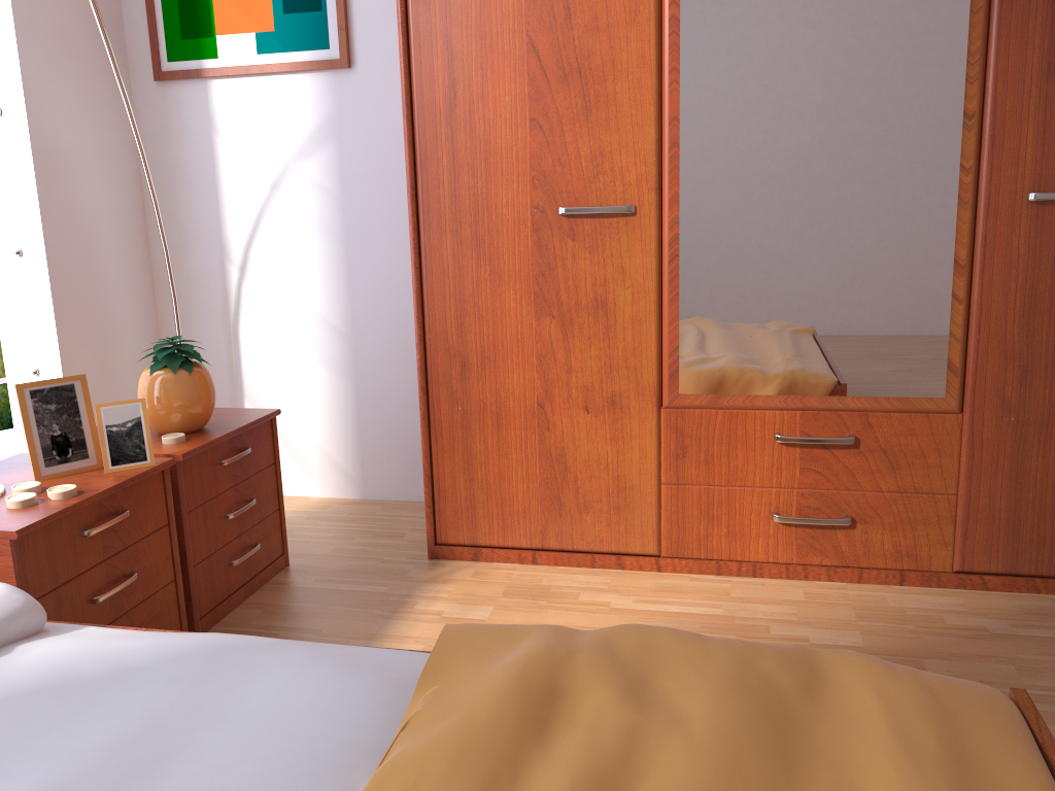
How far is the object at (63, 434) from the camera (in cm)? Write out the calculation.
Opposite edges: (50, 379), (70, 475)
Real span ≈ 19.2 cm
Span in the image = sqrt((70 - 50)^2 + (475 - 379)^2) = 98 px
Focal length ≈ 910 px
Distance from the camera = focal length * real span / span in the image = 910 * 19.2 / 98 = 178.3 cm
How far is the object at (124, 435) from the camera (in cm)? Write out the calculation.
Opposite edges: (119, 401), (129, 468)
Real span ≈ 13.6 cm
Span in the image = sqrt((129 - 119)^2 + (468 - 401)^2) = 68 px
Distance from the camera = focal length * real span / span in the image = 910 * 13.6 / 68 = 182.0 cm
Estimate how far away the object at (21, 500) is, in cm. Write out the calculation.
Opposite edges: (5, 503), (37, 497)
Real span ≈ 5.7 cm
Span in the image = sqrt((37 - 5)^2 + (503 - 497)^2) = 33 px
Distance from the camera = focal length * real span / span in the image = 910 * 5.7 / 33 = 157.2 cm
